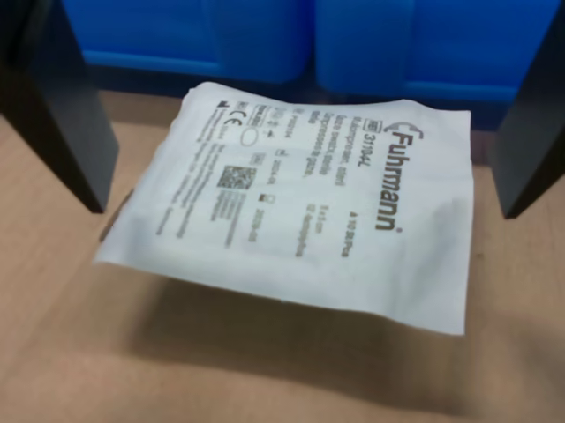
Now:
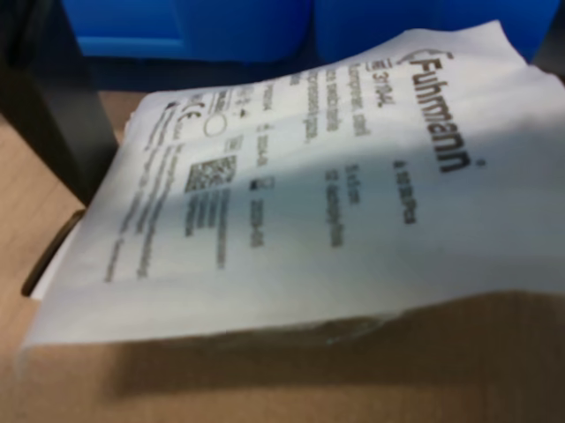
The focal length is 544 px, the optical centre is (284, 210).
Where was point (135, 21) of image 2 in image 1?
[178, 52]
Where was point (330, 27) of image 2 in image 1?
[325, 68]
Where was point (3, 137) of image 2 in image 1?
hidden
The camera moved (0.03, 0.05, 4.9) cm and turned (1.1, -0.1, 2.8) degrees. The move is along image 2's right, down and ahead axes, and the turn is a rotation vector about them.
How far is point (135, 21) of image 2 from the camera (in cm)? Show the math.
Match in image 1: (178, 52)
Lens distortion: small
Corrected for the turn = (178, 52) rotated by (-1.1, 0.1, -2.8) degrees = (172, 69)
Parallax in y = 69 - 21 = 48 px
Pixels from centre = 69 - 210 = -141 px
Depth = (focal length * move down - pixels from centre * move ahead) / parallax = (544 * 0.05 - (-141) * 4.9) / 48 = (27.2 - (-690.9)) / 48 = 718.1 / 48 = 15.0 cm
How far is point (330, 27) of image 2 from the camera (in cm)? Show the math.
Match in image 1: (325, 68)
Lens distortion: small
Corrected for the turn = (325, 68) rotated by (-1.1, 0.1, -2.8) degrees = (319, 77)
Parallax in y = 77 - 27 = 50 px
Pixels from centre = 77 - 210 = -133 px
Depth = (focal length * move down - pixels from centre * move ahead) / parallax = (544 * 0.05 - (-133) * 4.9) / 50 = (27.2 - (-651.7)) / 50 = 678.9 / 50 = 13.6 cm
